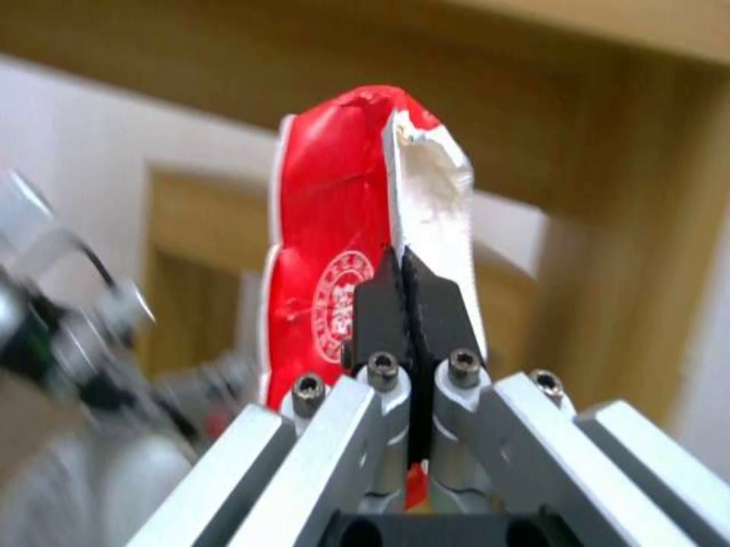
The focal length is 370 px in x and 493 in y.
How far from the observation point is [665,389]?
1.260ft

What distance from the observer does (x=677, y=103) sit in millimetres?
416

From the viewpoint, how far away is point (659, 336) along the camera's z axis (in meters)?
0.39

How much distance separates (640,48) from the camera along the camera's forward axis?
0.35m

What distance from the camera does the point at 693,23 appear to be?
0.34m

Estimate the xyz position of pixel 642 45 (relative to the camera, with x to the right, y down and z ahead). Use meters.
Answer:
(0.262, -0.163, 0.350)

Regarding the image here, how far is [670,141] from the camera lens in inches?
16.45

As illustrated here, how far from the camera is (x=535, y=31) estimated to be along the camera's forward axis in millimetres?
397

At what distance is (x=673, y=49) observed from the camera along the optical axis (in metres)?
0.35

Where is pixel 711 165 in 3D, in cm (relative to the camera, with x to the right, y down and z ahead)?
(34.9, -8.1, 37.3)

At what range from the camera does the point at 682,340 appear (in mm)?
371
